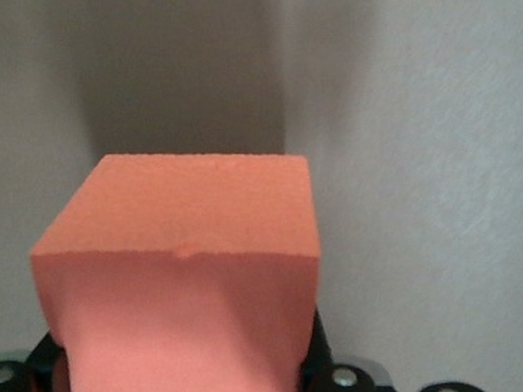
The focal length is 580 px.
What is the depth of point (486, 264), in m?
0.197
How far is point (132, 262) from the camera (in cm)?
11.5
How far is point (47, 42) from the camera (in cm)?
20.0
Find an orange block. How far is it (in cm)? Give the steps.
Position in the image: (177, 264)
Endpoints: (45, 316), (311, 316)
Apparent size = 311 - 45 = 266 px
Real size: about 5.6 cm
Depth = focal length * real size / apparent size = 580 * 5.6 / 266 = 12.2 cm
